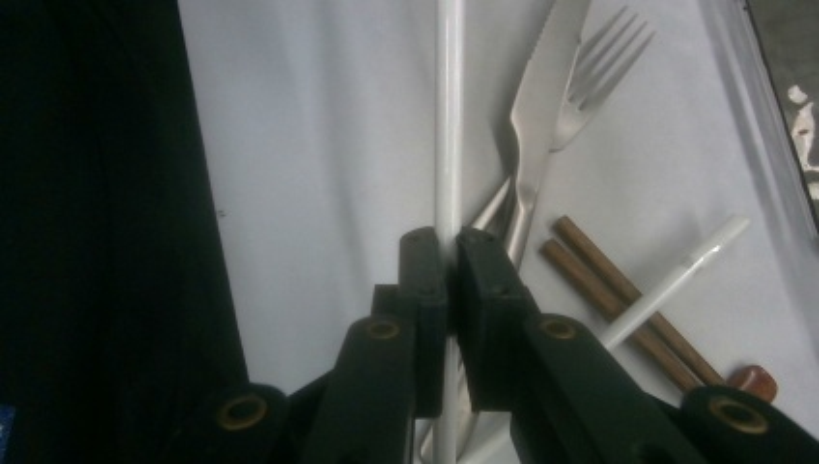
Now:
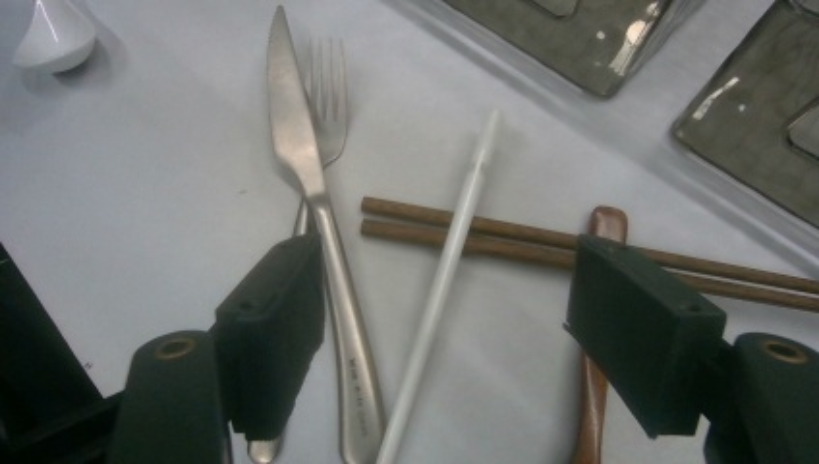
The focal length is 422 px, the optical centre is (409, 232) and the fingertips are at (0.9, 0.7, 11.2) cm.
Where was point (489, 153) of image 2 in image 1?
[710, 260]
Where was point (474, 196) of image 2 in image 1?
[671, 293]
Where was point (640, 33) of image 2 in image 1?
out of view
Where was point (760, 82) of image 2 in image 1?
out of view
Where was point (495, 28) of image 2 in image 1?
[787, 112]
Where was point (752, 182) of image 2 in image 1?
out of view
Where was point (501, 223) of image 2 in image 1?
[672, 329]
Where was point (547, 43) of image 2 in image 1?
out of view
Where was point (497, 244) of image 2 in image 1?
[657, 347]
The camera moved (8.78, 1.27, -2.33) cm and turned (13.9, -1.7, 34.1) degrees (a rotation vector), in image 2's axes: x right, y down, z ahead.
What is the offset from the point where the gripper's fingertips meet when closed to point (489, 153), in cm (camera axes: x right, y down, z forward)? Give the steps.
In image 1: (710, 260)
Lens distortion: small
With the camera's turn undone = (710, 260) rotated by (-13.9, 1.7, -34.1) degrees = (719, 177)
Disparity in x = 719 - 489 = 230 px
Pixels from centre = 719 - 409 = 310 px
Depth = (focal length * move right - pixels from centre * move ahead) / disparity = (422 * 8.78 - 310 * (-2.33)) / 230 = (3705.16 - (-722.3)) / 230 = 4427.46 / 230 = 19.2 cm
Right of the camera = (x - centre x) * depth / focal length = (489 - 409) * 19.2 / 422 = 3.6 cm
Down from the camera = (y - centre y) * depth / focal length = (153 - 232) * 19.2 / 422 = -3.6 cm
From the fingertips = (right, down, depth) - fingertips = (3.6, -3.6, 19.2) - (0.9, 0.7, 11.2) = (2.7, -4.3, 8.0) cm
Between the fingers? no
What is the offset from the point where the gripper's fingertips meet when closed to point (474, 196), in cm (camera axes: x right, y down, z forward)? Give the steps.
In image 1: (671, 293)
Lens distortion: small
With the camera's turn undone = (671, 293) rotated by (-13.9, 1.7, -34.1) degrees = (712, 226)
Disparity in x = 712 - 474 = 238 px
Pixels from centre = 712 - 409 = 303 px
Depth = (focal length * move right - pixels from centre * move ahead) / disparity = (422 * 8.78 - 303 * (-2.33)) / 238 = (3705.16 - (-705.99)) / 238 = 4411.15 / 238 = 18.5 cm
Right of the camera = (x - centre x) * depth / focal length = (474 - 409) * 18.5 / 422 = 2.8 cm
Down from the camera = (y - centre y) * depth / focal length = (196 - 232) * 18.5 / 422 = -1.6 cm
From the fingertips = (right, down, depth) - fingertips = (2.8, -1.6, 18.5) - (0.9, 0.7, 11.2) = (1.9, -2.3, 7.3) cm
Between the fingers? no
